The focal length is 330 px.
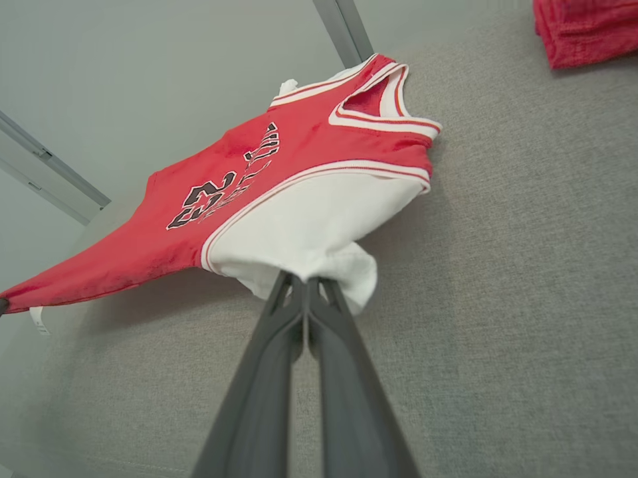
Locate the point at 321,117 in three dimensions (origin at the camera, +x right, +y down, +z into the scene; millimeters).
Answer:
(2, -121, 324)

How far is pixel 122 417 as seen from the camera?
266 mm

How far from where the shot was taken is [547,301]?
0.526ft

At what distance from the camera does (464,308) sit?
176 mm

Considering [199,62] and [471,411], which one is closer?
[471,411]

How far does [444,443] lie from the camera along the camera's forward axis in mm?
156

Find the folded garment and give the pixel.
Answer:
(626,26)

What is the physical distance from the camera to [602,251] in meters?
0.16

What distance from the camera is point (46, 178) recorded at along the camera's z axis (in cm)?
95.2

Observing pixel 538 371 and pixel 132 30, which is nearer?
pixel 538 371

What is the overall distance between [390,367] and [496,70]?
0.24 metres

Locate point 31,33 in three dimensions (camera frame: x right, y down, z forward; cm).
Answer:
(-67.3, -48.5, 68.4)

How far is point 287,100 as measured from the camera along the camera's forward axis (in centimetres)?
39.8

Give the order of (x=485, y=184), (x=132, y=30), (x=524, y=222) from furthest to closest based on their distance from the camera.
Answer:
(x=132, y=30), (x=485, y=184), (x=524, y=222)

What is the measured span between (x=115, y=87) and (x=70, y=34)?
0.455 feet

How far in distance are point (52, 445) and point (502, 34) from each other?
0.59m

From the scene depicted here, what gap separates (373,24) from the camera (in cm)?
65.6

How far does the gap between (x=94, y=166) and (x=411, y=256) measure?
112.7cm
